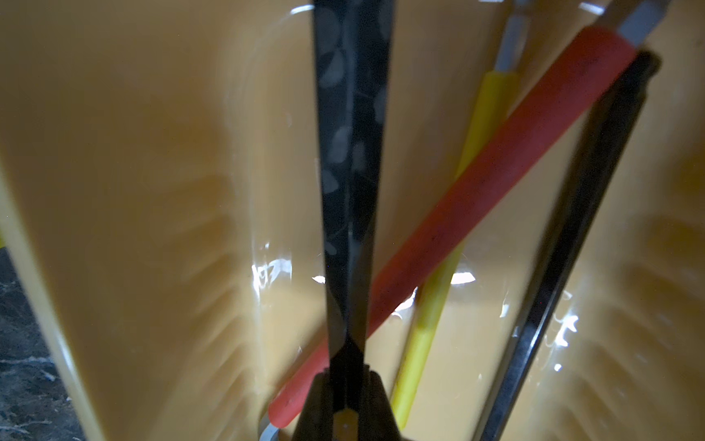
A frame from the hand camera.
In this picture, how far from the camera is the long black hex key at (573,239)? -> Roughly 9.6 cm.
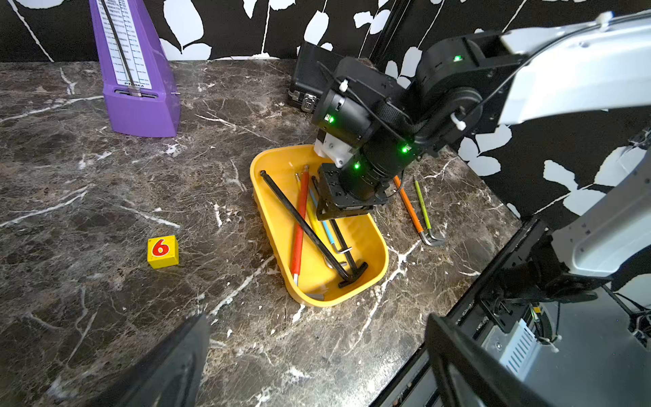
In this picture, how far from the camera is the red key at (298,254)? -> Roughly 34.6 cm.
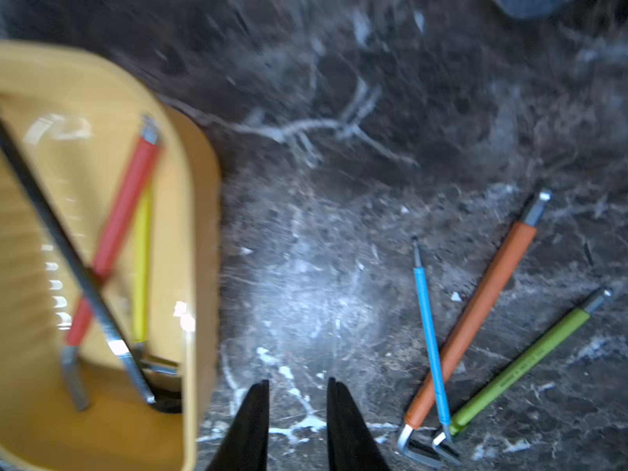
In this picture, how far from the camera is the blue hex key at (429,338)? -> Roughly 19.7 cm.
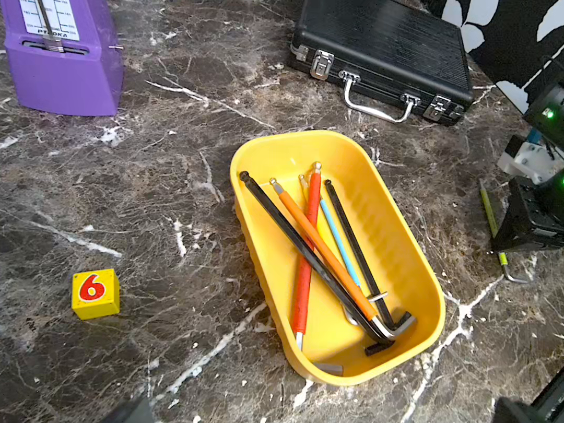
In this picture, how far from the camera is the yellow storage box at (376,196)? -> Roughly 37.3 cm.
